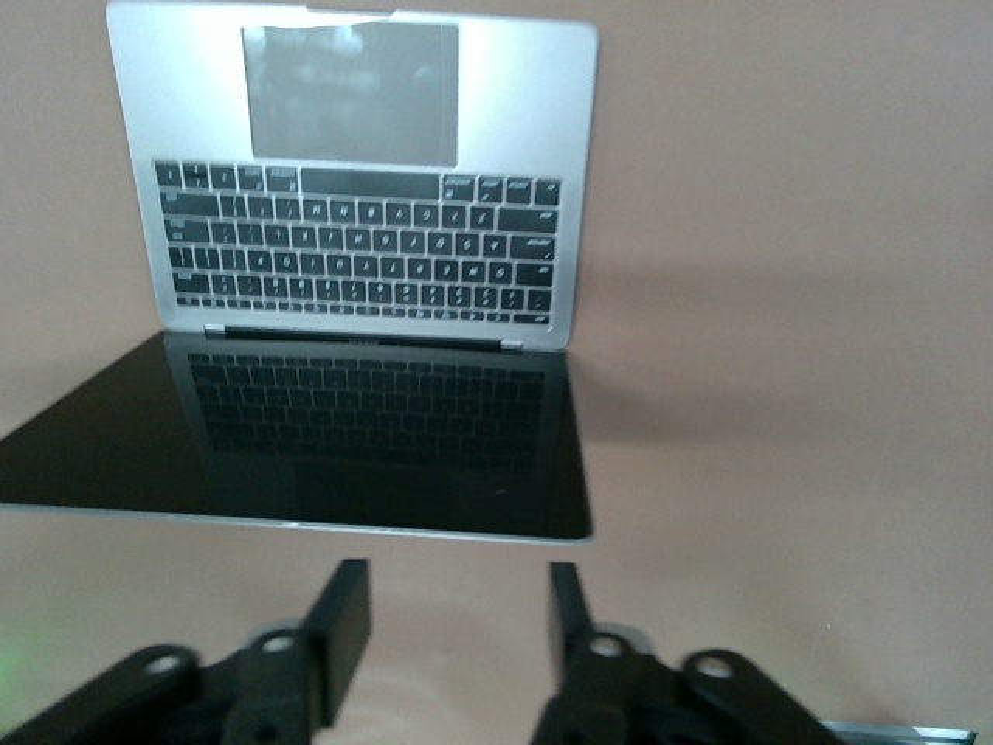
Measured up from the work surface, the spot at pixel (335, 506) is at 196 millimetres.
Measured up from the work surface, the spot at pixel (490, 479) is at 168 millimetres.
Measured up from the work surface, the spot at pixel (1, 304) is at 0 millimetres.
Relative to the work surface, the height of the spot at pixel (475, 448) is 140 millimetres.
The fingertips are 296 millimetres off the work surface.
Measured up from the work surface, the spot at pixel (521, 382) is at 59 millimetres.
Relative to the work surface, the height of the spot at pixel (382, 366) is 44 millimetres.
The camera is 426 millimetres above the work surface.
